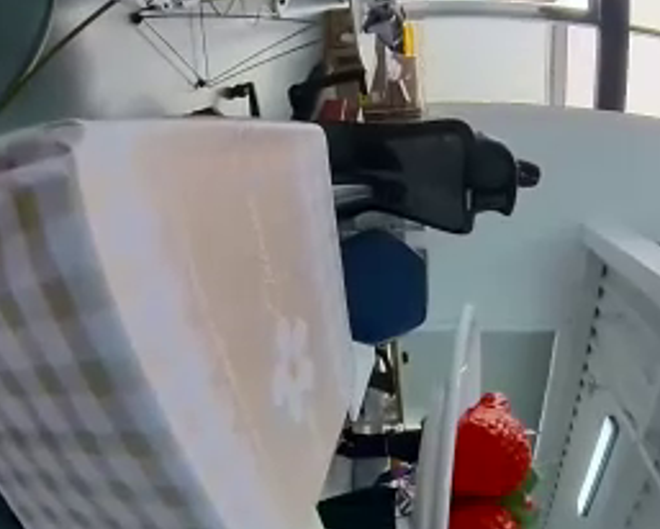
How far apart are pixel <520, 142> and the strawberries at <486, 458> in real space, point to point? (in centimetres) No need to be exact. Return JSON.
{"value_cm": 419}

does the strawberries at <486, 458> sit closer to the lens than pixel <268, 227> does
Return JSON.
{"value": true}

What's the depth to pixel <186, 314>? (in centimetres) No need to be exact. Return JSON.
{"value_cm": 38}

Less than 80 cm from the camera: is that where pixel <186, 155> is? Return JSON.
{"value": true}

